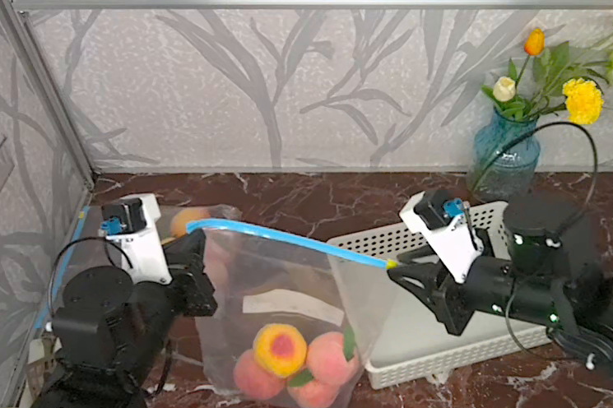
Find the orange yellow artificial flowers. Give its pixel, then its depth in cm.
(571, 83), 94.6 cm
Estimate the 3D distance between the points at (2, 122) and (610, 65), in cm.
102.9
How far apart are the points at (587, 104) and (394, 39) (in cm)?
34.0
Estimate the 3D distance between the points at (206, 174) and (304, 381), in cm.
55.4
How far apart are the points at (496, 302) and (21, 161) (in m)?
0.873
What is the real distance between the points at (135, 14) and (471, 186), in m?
0.676
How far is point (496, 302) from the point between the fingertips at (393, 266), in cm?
14.1
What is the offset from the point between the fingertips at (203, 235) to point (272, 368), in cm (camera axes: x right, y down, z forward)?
6.6, 18.4, 11.7
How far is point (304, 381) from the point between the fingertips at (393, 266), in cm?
27.1
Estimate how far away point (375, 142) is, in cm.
122.6
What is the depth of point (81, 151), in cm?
120.1
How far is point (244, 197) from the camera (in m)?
1.200
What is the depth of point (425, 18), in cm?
102.2
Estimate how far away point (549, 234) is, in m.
0.500
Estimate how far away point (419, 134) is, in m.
1.216
